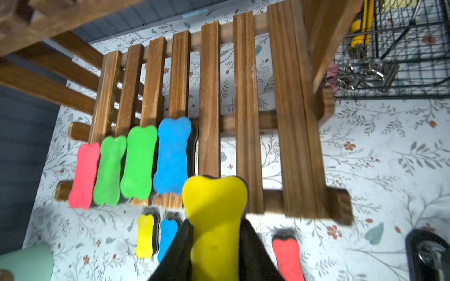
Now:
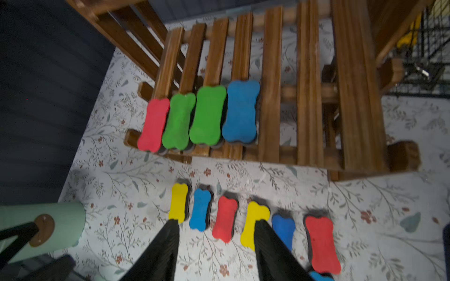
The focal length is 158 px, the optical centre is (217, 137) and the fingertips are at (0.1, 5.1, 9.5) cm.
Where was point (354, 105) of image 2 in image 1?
[292, 139]
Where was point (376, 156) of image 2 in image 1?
[315, 200]
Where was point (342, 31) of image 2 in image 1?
[278, 50]
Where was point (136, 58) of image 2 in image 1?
[58, 99]
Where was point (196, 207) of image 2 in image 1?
[164, 239]
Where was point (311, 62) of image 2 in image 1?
[248, 89]
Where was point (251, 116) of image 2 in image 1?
[182, 163]
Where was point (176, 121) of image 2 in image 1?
[107, 171]
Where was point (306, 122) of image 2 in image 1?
[245, 161]
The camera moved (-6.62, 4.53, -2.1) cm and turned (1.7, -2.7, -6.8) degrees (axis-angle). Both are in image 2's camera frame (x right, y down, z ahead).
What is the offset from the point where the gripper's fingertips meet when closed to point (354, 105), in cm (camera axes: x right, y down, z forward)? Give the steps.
Match in image 1: (292, 139)
Lens distortion: small
Corrected for the turn = (292, 139) rotated by (-1.7, 2.7, 6.8) degrees = (300, 153)
Shift in x = 300 - 354 = -54 px
Pixels from centre = 300 - 217 = 83 px
Depth = (focal length × move right - pixels from centre × move ahead) / shift = (158 × (-6.62) - 83 × (-2.1)) / (-54) = (-1045.96 - (-174.3)) / (-54) = -871.66 / (-54) = 16.1 cm
Right of the camera ≈ 13.9 cm
Down from the camera ≈ -3.1 cm
Offset = (right, down, depth) - fingertips = (13.9, -3.1, 16.1) - (0.1, 5.1, 9.5) = (13.8, -8.2, 6.6) cm
Would the fingertips close on that exact spot? no
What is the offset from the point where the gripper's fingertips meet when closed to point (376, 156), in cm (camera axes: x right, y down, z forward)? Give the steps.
Match in image 1: (315, 200)
Lens distortion: small
Corrected for the turn = (315, 200) rotated by (-1.7, 2.7, 6.8) degrees = (318, 220)
Shift in y = 220 - 156 = 64 px
Pixels from centre = 220 - 137 = 83 px
Depth = (focal length × move down - pixels from centre × move ahead) / shift = (158 × 4.53 - 83 × (-2.1)) / 64 = (715.74 - (-174.3)) / 64 = 890.04 / 64 = 13.9 cm
Right of the camera ≈ 14.0 cm
Down from the camera ≈ 1.5 cm
Offset = (right, down, depth) - fingertips = (14.0, 1.5, 13.9) - (0.1, 5.1, 9.5) = (13.9, -3.6, 4.4) cm
Would the fingertips close on that exact spot? no
